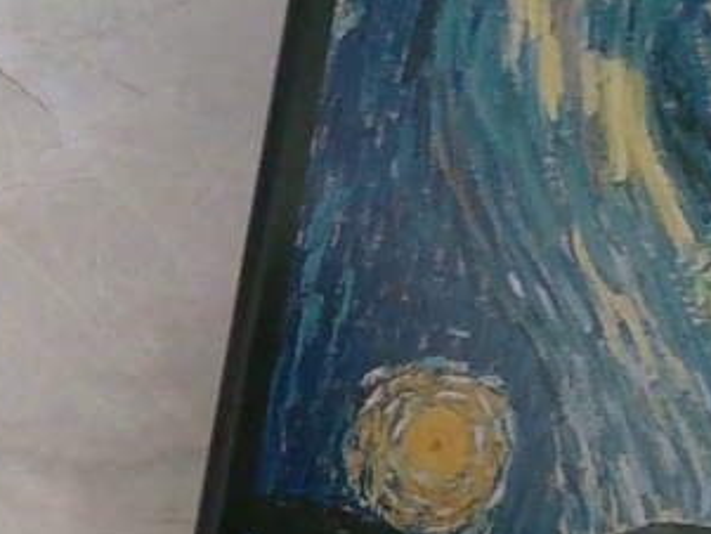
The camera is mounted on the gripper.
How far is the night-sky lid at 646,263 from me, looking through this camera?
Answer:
0.093 m
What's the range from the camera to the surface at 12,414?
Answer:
0.166 m
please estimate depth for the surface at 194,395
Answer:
0.171 m
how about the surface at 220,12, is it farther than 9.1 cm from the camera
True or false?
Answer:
True
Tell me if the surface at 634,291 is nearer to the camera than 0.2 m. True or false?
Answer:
True
